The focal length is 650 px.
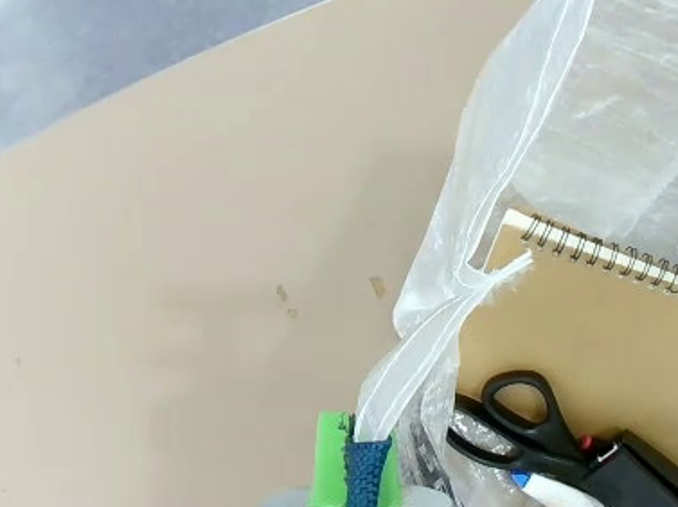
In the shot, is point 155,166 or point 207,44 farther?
point 207,44

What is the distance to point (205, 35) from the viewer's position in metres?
1.360

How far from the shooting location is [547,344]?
0.277 m

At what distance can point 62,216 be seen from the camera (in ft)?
1.342

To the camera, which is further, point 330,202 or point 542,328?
point 330,202

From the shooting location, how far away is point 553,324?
0.886ft

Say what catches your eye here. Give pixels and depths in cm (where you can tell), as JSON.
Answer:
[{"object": "tan spiral notebook", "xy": [660, 344], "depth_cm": 25.6}, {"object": "shopping bag", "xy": [642, 92]}]

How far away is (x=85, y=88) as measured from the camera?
1.375 metres

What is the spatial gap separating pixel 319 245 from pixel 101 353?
15.6 cm

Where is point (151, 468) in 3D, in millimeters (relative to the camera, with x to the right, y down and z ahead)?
(-119, 135, 387)

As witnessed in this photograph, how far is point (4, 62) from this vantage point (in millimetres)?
1404

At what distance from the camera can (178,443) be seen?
388 millimetres

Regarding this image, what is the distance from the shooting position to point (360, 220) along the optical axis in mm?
397

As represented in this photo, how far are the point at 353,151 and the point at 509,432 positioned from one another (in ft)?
0.641

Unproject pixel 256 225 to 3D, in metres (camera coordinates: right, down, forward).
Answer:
(-0.051, -0.017, 0.400)

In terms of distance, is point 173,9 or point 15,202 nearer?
point 15,202

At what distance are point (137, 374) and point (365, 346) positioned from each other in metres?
0.145

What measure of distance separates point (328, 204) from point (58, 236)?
7.14 inches
